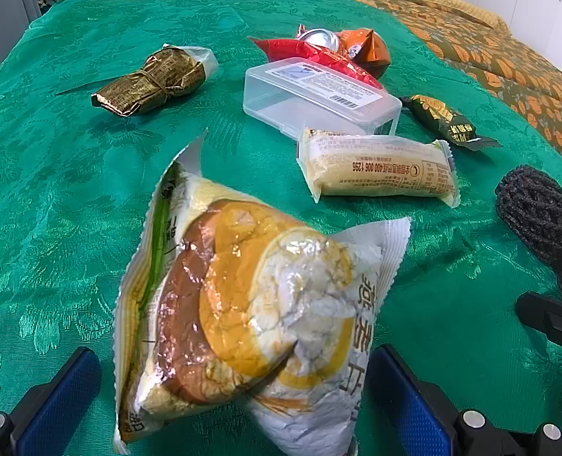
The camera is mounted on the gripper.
Input: Give a pixel on a gold-brown wrapper, and its distance along the optical axis in cm.
Output: (151,84), 20 cm
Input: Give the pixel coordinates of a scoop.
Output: Can't see any scoop
Input: What distance separates the point at (171,373) from the camera? Answer in cm. A rough figure will do.
Output: 6 cm
Input: Point to a pale yellow cake packet, then give the depth in cm.
Output: (376,167), 15 cm
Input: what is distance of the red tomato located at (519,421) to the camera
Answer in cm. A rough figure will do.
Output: Can't see any red tomato
Input: What is the Euclidean distance between the point at (441,231) and the point at (152,99)? Answer in cm. A rough figure will do.
Output: 19 cm
